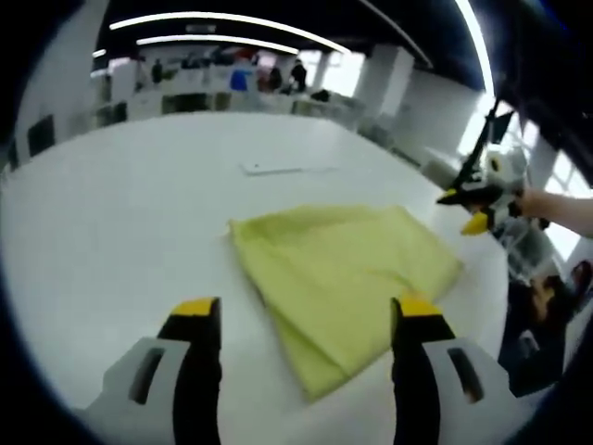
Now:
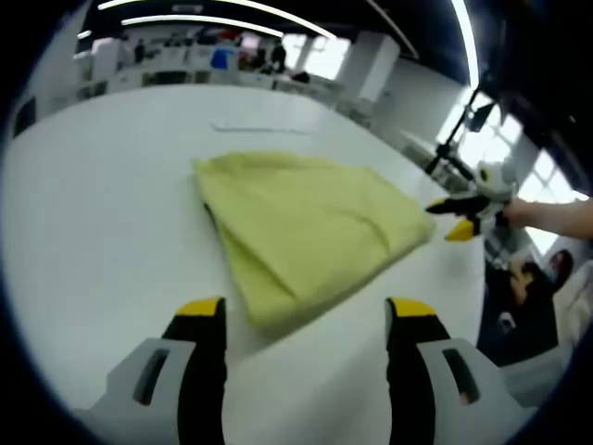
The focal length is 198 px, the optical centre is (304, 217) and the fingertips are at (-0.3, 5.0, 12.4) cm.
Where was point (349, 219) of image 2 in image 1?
[383, 275]
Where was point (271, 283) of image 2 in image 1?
[320, 358]
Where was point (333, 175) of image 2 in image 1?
[367, 226]
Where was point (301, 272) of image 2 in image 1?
[344, 345]
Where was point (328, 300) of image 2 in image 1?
[366, 362]
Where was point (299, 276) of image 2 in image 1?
[342, 347]
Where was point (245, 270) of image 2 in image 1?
[297, 348]
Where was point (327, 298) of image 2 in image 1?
[366, 361]
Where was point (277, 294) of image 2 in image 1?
[324, 369]
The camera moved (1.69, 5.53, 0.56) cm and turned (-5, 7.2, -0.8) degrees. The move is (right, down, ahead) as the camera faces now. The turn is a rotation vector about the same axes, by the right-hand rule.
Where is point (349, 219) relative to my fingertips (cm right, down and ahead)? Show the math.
Same point in image 1: (383, 275)
Lens distortion: too large to triangulate
Estimated depth ≈ 22.6 cm
Right of the camera ≈ 5.3 cm
Down from the camera ≈ 0.2 cm
Offset = (right, down, depth) - fingertips = (5.3, 0.2, 22.6) - (-0.3, 5.0, 12.4) = (5.6, -4.8, 10.2) cm
Between the fingers? no
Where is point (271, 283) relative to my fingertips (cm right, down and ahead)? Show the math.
Same point in image 1: (320, 358)
Lens distortion: too large to triangulate
Estimated depth ≈ 13.4 cm
Right of the camera ≈ -2.3 cm
Down from the camera ≈ 4.7 cm
Offset = (right, down, depth) - fingertips = (-2.3, 4.7, 13.4) - (-0.3, 5.0, 12.4) = (-2.0, -0.3, 1.0) cm
Between the fingers? maybe
